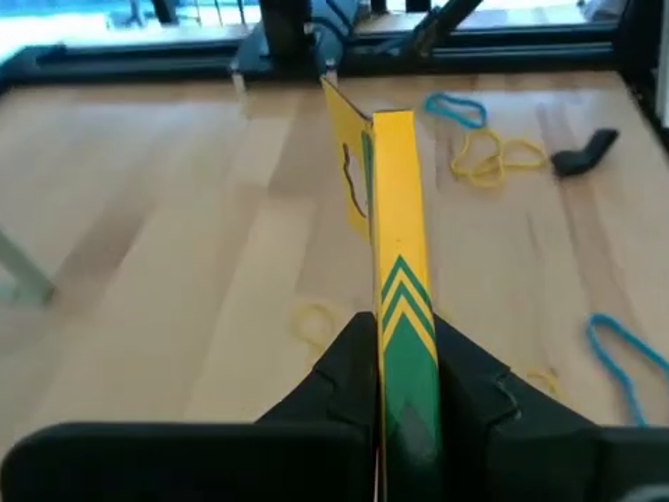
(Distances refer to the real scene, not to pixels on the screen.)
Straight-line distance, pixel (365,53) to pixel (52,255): 36.1 centimeters.
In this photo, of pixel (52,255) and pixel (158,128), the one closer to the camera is pixel (52,255).
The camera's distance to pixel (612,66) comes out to 45.5 centimeters.
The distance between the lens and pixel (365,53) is 49.1 centimeters.
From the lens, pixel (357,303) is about 29.5 centimeters away.
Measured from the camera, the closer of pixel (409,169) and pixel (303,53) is pixel (409,169).
